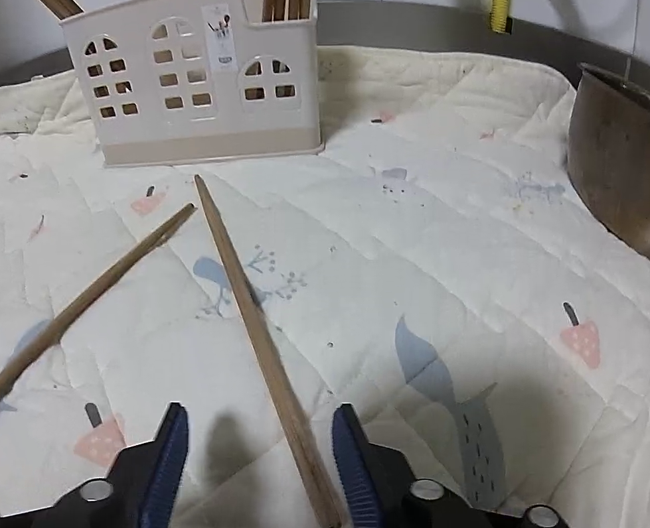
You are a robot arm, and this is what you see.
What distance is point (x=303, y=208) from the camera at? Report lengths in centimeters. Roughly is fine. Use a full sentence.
The estimated depth of point (x=303, y=208) from the camera is 25 cm.
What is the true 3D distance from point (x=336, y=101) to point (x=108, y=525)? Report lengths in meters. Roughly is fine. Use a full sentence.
The actual distance between point (x=336, y=101) and point (x=108, y=525) is close to 0.38 m.
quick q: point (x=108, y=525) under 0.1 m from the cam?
yes
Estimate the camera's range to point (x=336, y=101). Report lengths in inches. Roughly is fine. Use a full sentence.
Looking through the camera, point (x=336, y=101) is about 15 in away.
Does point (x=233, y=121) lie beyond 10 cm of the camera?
yes
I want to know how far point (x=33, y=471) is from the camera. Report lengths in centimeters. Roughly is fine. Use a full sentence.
Looking through the camera, point (x=33, y=471) is about 11 cm away.
